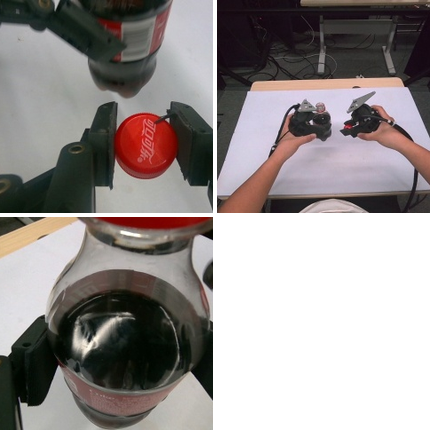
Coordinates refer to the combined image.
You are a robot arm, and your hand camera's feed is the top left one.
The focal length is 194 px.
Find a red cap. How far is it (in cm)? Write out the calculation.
Pixel: (145, 145)
Edges: (146, 113), (146, 178)
Size in the image = 178 - 113 = 65 px
Actual size ~ 2.6 cm
Depth = focal length * actual size / size in the image = 194 * 2.6 / 65 = 7.8 cm
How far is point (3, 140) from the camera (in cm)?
25.3
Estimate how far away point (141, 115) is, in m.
0.080
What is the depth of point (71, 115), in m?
0.267
